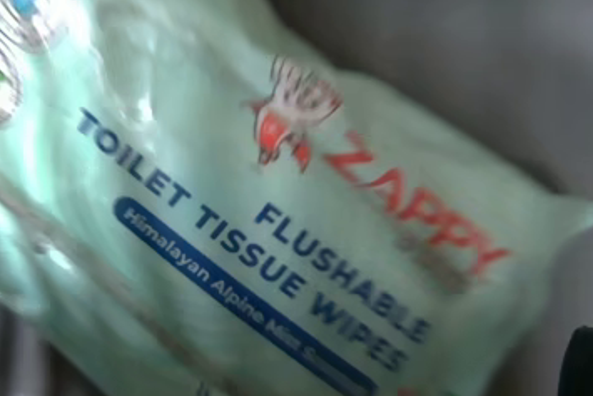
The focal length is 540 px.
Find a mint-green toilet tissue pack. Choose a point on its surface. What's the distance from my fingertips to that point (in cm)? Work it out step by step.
Where the fingertips would meet: at (260, 361), depth: about 9.5 cm
Mint-green toilet tissue pack: at (273, 251), depth: about 8.4 cm
Ahead = object depth - fingertip depth = 8.4 - 9.5 = -1.1 cm
Right of the fingertips: about 0.2 cm
Down from the fingertips: about -2.1 cm
Total distance = sqrt(ahead^2 + right^2 + down^2) = sqrt((-1.1)^2 + 0.2^2 + (-2.1)^2) = 2.4 cm
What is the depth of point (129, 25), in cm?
8.2
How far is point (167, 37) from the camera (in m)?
0.08
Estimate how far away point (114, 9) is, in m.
0.08
